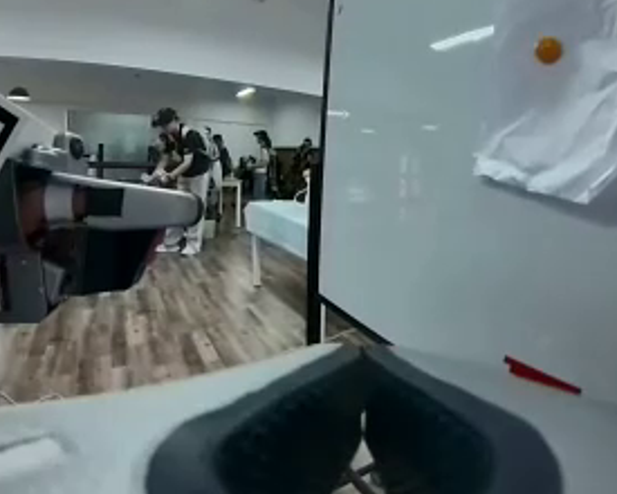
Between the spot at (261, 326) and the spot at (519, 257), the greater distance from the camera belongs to the spot at (261, 326).
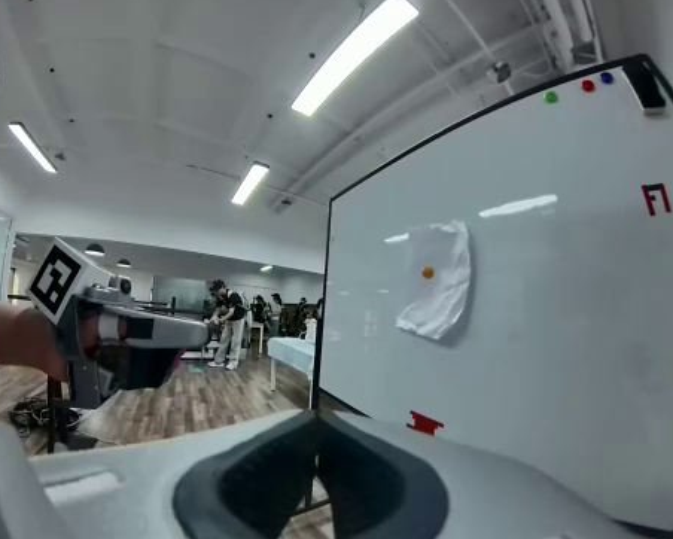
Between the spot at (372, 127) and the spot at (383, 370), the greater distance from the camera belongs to the spot at (372, 127).
